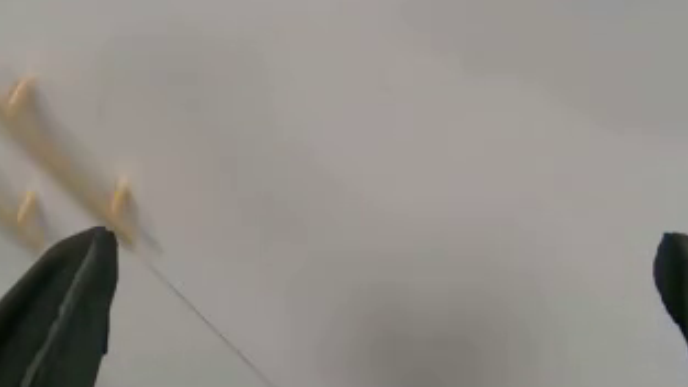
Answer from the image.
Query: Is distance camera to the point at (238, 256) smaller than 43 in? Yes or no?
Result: yes
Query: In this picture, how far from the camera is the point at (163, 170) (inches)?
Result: Its depth is about 18.2 in.
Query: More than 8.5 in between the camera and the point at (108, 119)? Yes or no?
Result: yes
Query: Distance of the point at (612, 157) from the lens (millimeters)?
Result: That's 396 mm.
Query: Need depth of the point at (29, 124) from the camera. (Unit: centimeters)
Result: Somewhere near 44.7 cm.
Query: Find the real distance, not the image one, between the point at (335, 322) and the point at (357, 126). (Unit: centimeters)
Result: Around 21.8 cm.
